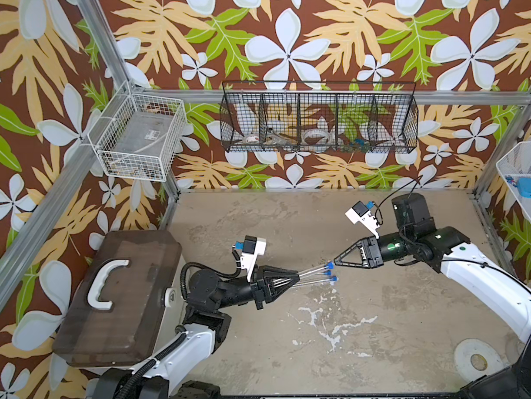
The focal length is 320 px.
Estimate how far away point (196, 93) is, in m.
0.937
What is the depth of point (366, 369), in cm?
82.8
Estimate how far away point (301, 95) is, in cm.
92.9
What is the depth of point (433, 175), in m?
1.218
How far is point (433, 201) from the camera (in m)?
1.218
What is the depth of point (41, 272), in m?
0.650
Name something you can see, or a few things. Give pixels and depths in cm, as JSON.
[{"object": "black wire basket", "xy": [261, 117], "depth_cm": 98.7}, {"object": "brown plastic case", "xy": [115, 313], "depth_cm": 71.6}, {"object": "white tape roll", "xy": [475, 359], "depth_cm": 84.0}, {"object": "blue object in basket", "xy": [528, 187], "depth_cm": 87.1}, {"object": "white wire basket", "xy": [138, 136], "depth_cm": 87.2}]
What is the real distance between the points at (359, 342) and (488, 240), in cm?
60.7
